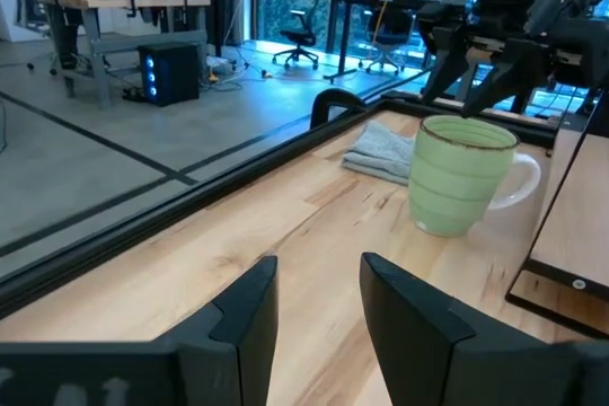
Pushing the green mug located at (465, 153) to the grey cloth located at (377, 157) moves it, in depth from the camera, farther
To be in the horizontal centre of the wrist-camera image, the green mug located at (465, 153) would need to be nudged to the left.
